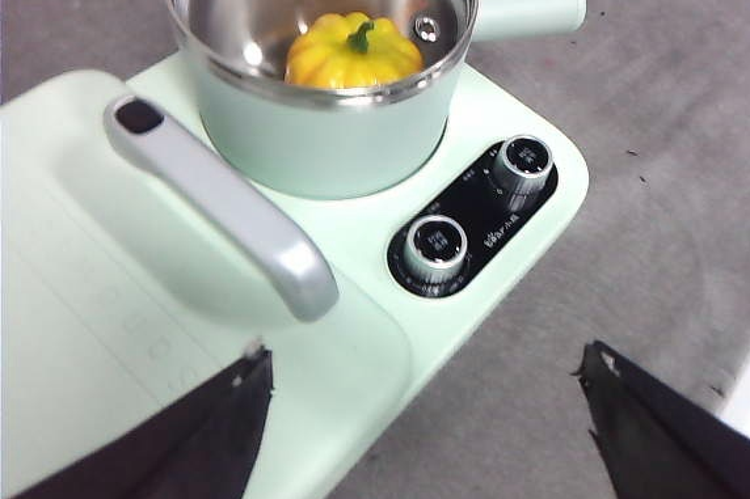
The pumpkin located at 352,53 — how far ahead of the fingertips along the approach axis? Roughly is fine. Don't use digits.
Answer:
twenty-three centimetres
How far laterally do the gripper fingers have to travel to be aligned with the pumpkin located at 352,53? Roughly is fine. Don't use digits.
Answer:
left: four centimetres
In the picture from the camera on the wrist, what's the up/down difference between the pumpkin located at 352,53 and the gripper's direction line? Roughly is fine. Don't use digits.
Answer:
up: four centimetres
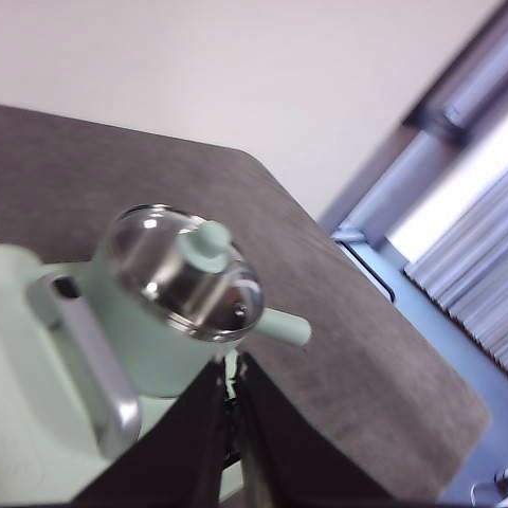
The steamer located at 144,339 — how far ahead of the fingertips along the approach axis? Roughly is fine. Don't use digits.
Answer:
twenty-three centimetres
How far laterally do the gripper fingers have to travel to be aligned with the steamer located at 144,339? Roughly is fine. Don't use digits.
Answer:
left: seven centimetres
